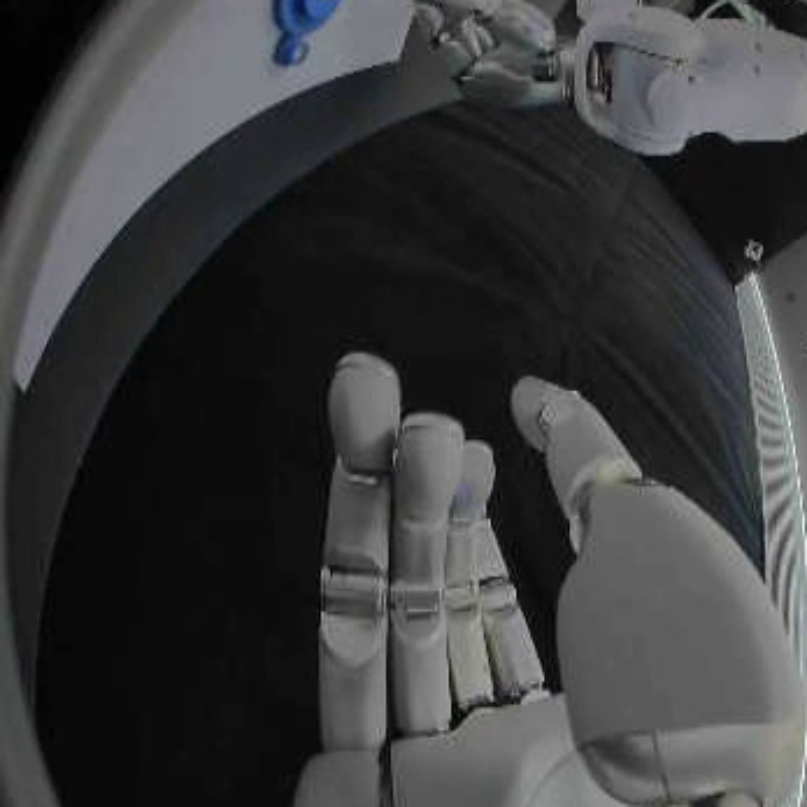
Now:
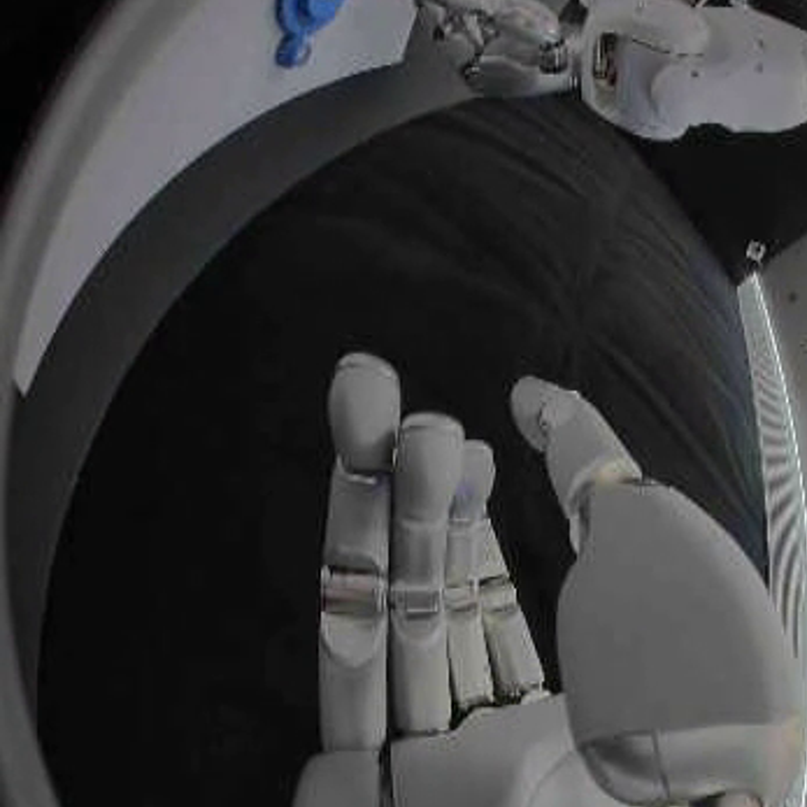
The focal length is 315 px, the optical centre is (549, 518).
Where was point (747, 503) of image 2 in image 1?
[746, 504]
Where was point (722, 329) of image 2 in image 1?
[720, 329]
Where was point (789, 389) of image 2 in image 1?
[787, 389]
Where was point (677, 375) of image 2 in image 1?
[676, 375]
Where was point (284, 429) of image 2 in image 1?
[284, 428]
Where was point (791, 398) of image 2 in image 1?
[789, 399]
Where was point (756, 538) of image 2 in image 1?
[755, 538]
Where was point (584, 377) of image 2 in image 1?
[584, 377]
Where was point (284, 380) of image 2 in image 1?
[284, 379]
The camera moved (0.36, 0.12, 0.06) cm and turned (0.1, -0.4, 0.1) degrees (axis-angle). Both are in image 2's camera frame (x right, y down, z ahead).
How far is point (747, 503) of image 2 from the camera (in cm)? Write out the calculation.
Same point in image 1: (746, 504)
Lens distortion: too large to triangulate
Depth by eye ≈ 139.1 cm
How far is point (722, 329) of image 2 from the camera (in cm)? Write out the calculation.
Same point in image 1: (720, 329)
Lens distortion: too large to triangulate
Depth by eye ≈ 176.2 cm
